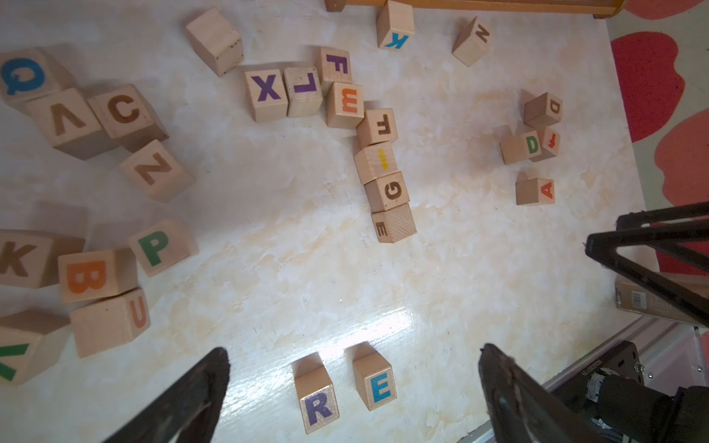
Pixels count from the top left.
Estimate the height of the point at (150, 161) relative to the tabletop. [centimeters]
Measured up from the tabletop, the point at (150, 161) is at 2.9 cm.
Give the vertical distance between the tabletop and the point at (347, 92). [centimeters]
Relative to the tabletop, the height of the point at (347, 92) is 2.9 cm.
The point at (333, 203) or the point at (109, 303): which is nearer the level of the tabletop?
The one that's lower is the point at (333, 203).
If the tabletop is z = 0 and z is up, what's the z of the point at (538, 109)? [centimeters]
Measured up from the tabletop, the point at (538, 109) is at 2.0 cm.
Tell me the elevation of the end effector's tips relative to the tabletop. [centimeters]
The fingertips are 14.6 cm off the tabletop.
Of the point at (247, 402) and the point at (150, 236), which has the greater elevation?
The one that's higher is the point at (150, 236).
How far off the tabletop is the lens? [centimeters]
The camera is 24.0 cm above the tabletop.
